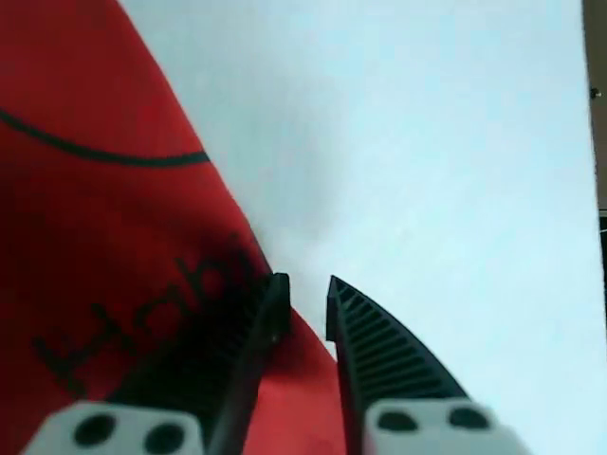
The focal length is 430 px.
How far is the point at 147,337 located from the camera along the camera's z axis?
12.3 cm

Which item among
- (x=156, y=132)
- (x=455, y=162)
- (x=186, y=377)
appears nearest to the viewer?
(x=186, y=377)

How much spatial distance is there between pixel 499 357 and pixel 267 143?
0.505ft

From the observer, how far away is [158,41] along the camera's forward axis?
0.119m

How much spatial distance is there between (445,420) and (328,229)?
0.281 ft

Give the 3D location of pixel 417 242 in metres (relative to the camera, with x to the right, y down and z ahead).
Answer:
(0.043, 0.006, 0.175)

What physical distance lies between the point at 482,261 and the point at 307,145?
0.103 metres

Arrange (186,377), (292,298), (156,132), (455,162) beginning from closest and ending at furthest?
(186,377)
(156,132)
(292,298)
(455,162)

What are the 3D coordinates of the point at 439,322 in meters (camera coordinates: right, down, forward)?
(0.054, 0.041, 0.184)

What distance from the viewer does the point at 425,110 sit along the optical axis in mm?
172

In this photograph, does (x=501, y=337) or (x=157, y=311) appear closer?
(x=157, y=311)

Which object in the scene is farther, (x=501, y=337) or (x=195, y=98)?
(x=501, y=337)

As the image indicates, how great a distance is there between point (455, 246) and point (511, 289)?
46 millimetres

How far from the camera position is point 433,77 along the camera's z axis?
173 millimetres

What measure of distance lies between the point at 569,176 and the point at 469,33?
0.100 meters

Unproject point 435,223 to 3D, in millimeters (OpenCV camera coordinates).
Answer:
(51, -2, 179)

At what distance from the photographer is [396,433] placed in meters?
0.072

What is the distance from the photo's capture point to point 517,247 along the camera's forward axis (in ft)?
0.682

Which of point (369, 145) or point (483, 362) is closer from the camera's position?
point (369, 145)

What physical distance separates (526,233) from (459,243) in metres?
0.048

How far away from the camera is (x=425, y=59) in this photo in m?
0.170

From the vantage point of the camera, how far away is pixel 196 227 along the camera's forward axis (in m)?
0.125

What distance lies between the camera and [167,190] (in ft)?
0.392
